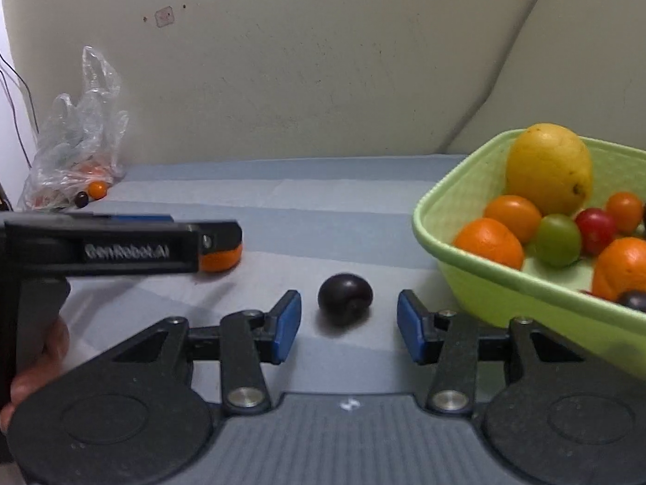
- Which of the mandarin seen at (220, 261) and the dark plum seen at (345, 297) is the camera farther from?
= mandarin
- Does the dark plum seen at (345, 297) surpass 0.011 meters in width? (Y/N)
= Y.
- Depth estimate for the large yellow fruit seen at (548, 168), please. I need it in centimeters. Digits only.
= 17.9
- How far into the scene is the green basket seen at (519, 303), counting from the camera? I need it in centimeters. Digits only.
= 11.9
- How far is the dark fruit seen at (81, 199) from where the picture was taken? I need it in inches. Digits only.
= 15.7
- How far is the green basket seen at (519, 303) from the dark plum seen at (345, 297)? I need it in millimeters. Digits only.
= 80
